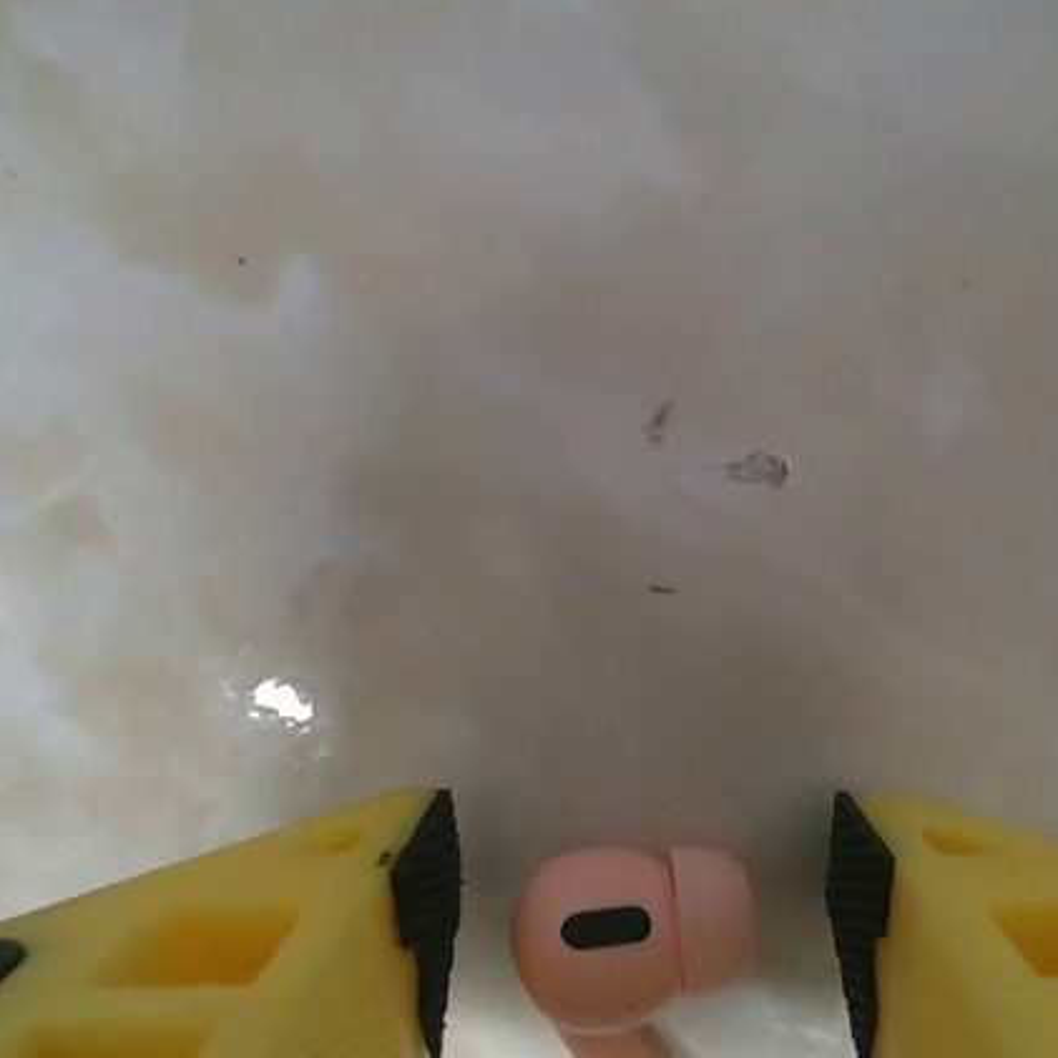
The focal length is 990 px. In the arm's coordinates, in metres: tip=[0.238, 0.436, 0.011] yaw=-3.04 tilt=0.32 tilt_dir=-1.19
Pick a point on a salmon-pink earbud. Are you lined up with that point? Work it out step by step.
Salmon-pink earbud: pixel (621, 941)
Spot straight below the gripper: (648, 838)
Offset right in the image: about -0.001 m
Offset up in the image: about -0.004 m
Image right, in the arm's axes = (cos(yaw), sin(yaw)) = (cos(-3.04), sin(-3.04)) = (-0.995, -0.101)
Image up, in the arm's axes = (-sin(yaw), cos(yaw)) = (0.101, -0.995)
Move = offset right * image right + offset up * image up = -0.001 * (-0.995, -0.101) + (-0.004) * (0.101, -0.995) = (0.001, 0.004) m
Target = tip + move = (0.238, 0.436) + (0.001, 0.004) = (0.239, 0.440) m
Distance to move = sqrt(0.001^2 + 0.004^2) = 0.004 m
Lined up (within 0.02 m)? 0.004 < 0.02, so yes
